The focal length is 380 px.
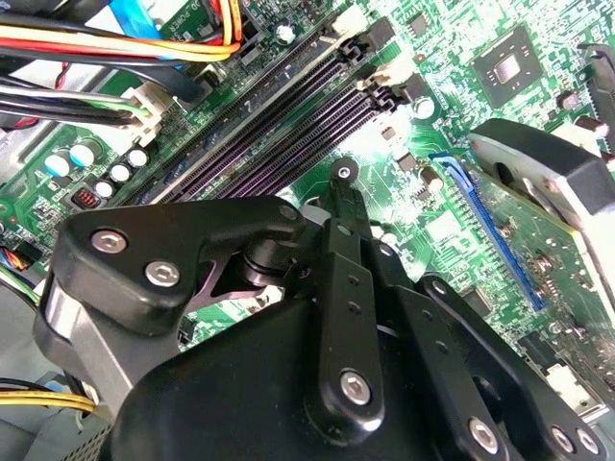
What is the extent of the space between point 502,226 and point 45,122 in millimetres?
177

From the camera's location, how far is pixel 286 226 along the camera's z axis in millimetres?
110

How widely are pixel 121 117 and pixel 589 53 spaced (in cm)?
16.6

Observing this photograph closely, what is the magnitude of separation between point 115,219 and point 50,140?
0.08 meters

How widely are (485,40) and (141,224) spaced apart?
13.3cm

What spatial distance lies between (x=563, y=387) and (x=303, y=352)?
0.19 meters

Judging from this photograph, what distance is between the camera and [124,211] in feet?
0.27

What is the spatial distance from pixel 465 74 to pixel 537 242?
67 mm

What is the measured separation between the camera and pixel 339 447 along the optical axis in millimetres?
61

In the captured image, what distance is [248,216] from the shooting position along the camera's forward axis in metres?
0.10

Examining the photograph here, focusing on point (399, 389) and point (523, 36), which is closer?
point (399, 389)

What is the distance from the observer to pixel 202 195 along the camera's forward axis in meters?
0.15

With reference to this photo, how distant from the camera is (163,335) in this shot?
74 mm

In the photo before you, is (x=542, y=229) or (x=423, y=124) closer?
(x=542, y=229)

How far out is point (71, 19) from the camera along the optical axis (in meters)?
0.08

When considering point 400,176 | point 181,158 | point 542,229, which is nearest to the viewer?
point 542,229

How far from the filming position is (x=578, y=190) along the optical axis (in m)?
0.09

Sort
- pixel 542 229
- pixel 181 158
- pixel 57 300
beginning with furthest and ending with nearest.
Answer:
1. pixel 181 158
2. pixel 542 229
3. pixel 57 300

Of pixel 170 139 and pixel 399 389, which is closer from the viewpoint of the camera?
pixel 399 389

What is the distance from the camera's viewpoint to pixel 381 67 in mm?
124

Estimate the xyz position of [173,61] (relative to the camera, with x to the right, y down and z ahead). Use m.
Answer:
(-0.032, -0.040, 0.091)

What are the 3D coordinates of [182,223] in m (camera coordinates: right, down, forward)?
(-0.029, -0.001, 0.089)

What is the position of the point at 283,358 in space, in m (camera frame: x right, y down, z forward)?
(-0.004, 0.025, 0.071)
